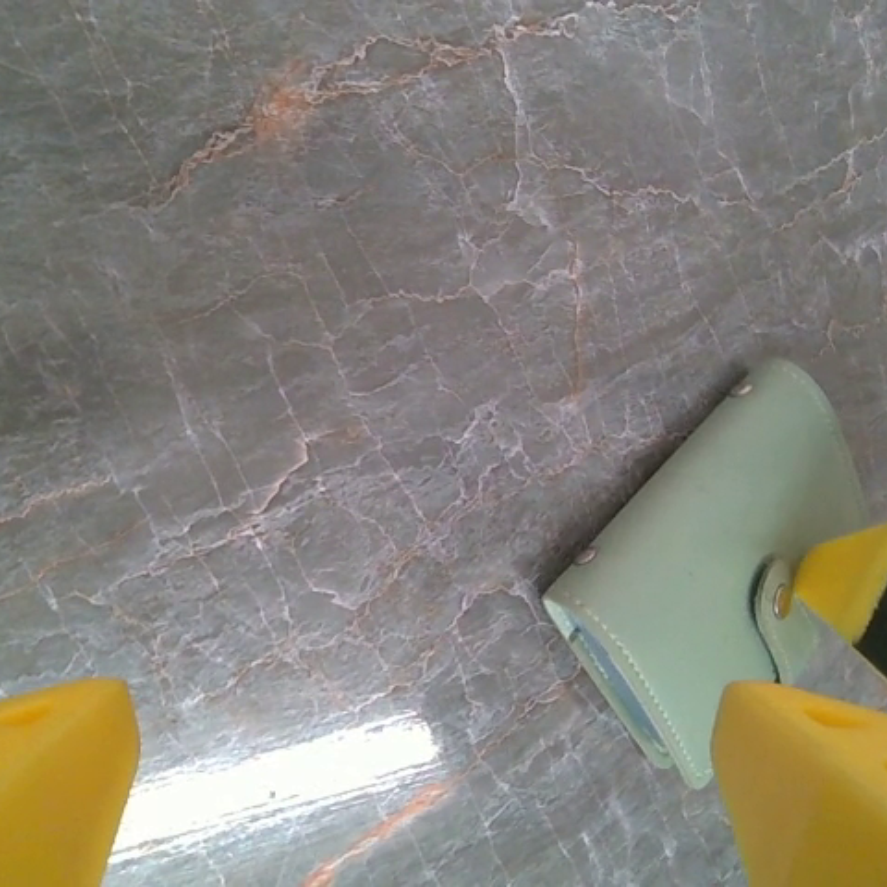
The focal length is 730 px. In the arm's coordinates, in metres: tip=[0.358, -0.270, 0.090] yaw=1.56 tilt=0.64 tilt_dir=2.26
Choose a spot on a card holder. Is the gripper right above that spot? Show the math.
Card holder: at (701, 583)
Going straight down, the gripper lands at: (257, 587)
Gap right in the image ≈ 0.113 m
Gap up in the image ≈ -0.009 m
Image right, in the arm's axes = (cos(yaw), sin(yaw)) = (cos(1.56), sin(1.56)) = (0.011, 1.000)
Image up, in the arm's axes = (-sin(yaw), cos(yaw)) = (-1.000, 0.011)
Move = gap right × image right + gap up × image up = 0.113 × (0.011, 1.000) + (-0.009) × (-1.000, 0.011) = (0.010, 0.113) m
Goal = tip + move = (0.358, -0.270) + (0.010, 0.113) = (0.368, -0.157) m
Length of the move = √(0.010² + 0.113²) = 0.113 m
Lined up (within 0.02 m)? 0.113 ≥ 0.02, so no
